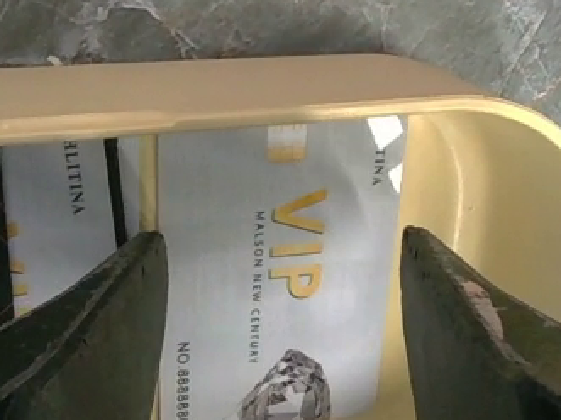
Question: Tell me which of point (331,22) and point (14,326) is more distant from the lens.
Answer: point (331,22)

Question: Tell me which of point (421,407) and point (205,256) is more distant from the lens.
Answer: point (205,256)

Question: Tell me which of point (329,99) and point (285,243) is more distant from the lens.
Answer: point (285,243)

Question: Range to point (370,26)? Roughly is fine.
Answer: 15 cm

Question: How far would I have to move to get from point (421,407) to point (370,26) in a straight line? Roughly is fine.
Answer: 8 cm

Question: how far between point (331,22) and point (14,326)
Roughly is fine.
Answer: 9 cm

